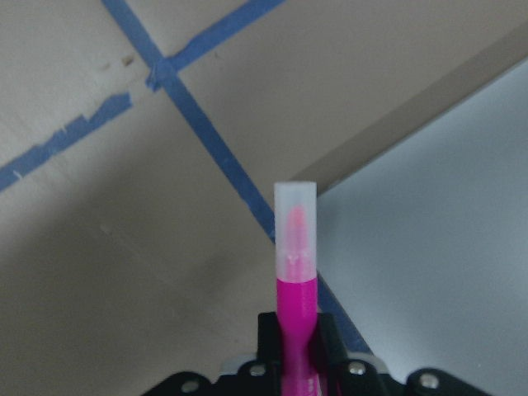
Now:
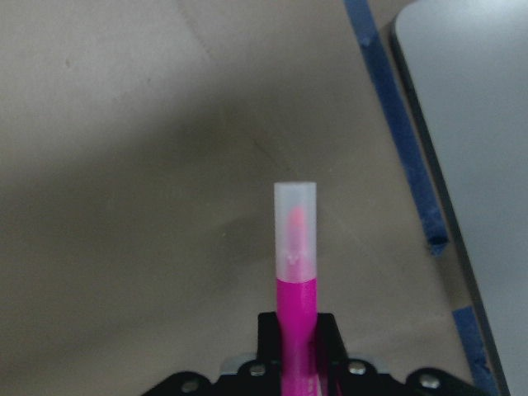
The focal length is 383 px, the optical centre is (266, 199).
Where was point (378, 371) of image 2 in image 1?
on the gripper
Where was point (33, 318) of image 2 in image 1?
out of view
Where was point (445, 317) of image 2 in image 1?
out of view
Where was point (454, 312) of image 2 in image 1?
out of view
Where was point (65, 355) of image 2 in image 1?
out of view
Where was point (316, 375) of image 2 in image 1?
on the gripper
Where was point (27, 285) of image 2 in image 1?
out of view
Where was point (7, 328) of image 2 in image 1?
out of view
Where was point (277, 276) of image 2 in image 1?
moved
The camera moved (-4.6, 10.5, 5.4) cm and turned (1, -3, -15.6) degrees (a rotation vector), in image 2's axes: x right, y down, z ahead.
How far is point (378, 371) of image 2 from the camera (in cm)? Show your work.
Same point in image 1: it moves with the camera, so can't triangulate
Depth by eye: about 11.1 cm
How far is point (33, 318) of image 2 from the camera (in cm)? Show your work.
Same point in image 1: out of view, so can't triangulate
Depth by eye: about 17.8 cm
